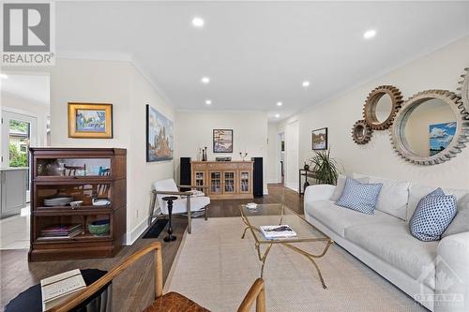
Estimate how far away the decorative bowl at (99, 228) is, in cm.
237.3
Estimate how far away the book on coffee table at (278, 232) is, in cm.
200.6
